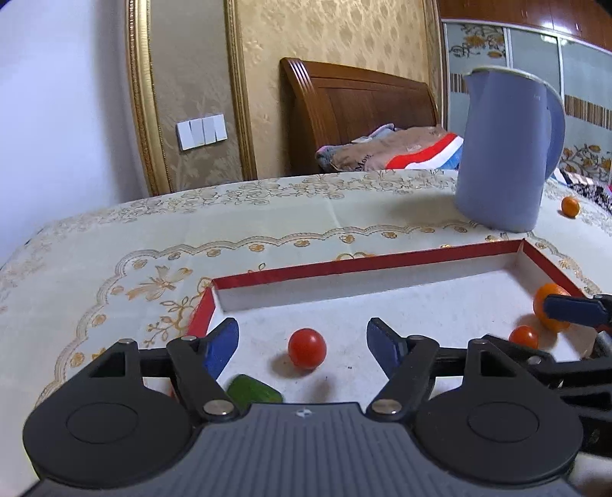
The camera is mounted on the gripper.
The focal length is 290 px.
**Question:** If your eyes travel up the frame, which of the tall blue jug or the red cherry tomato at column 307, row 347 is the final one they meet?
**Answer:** the tall blue jug

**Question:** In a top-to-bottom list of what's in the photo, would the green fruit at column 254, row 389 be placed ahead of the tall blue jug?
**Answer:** no

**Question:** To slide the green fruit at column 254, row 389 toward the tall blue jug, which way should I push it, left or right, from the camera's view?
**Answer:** right

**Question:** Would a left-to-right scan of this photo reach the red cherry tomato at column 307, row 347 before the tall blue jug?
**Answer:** yes

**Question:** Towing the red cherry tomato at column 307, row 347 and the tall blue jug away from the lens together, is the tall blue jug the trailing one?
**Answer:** no

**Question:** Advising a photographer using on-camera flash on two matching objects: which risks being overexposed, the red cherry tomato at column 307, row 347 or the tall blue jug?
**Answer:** the red cherry tomato

